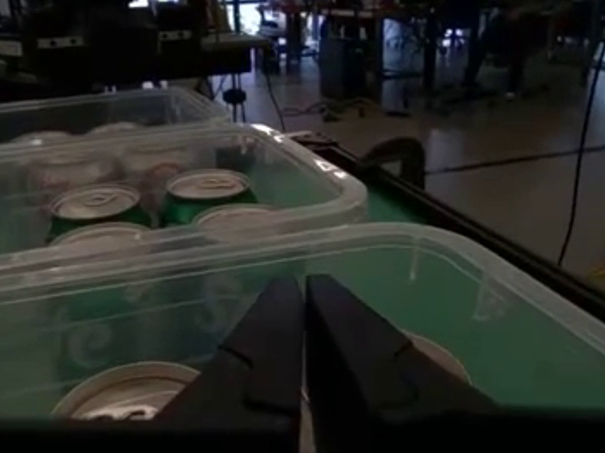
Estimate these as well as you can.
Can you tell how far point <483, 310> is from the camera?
0.223 meters

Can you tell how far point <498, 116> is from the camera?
4.692 meters

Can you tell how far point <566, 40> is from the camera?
5.311 meters

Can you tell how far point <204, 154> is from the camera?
0.393 meters

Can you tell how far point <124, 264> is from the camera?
0.227 meters

